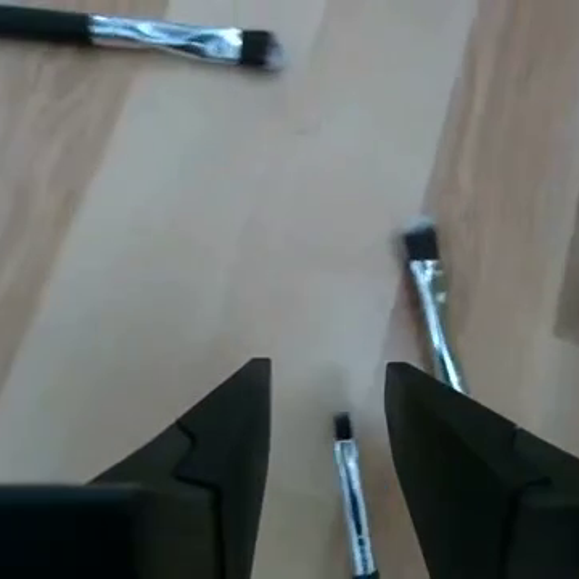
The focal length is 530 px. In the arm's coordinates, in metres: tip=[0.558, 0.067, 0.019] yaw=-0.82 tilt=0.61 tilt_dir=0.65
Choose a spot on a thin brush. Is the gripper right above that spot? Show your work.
Thin brush: at (348, 457)
Going straight down, the gripper lands at: (314, 388)
Error right in the picture ≈ 0.008 m
Error up in the picture ≈ -0.017 m
Picture right, in the arm's axes = (cos(yaw), sin(yaw)) = (cos(-0.82), sin(-0.82)) = (0.682, -0.731)
Picture up, in the arm's axes = (-sin(yaw), cos(yaw)) = (0.731, 0.682)
Move = error right × picture right + error up × picture up = 0.008 × (0.682, -0.731) + (-0.017) × (0.731, 0.682) = (-0.007, -0.017) m
New position = tip + move = (0.558, 0.067) + (-0.007, -0.017) = (0.551, 0.050) m
Distance to move = √((-0.007)² + (-0.017)²) = 0.018 m
Lined up (within 0.02 m)? 0.018 < 0.02, so yes
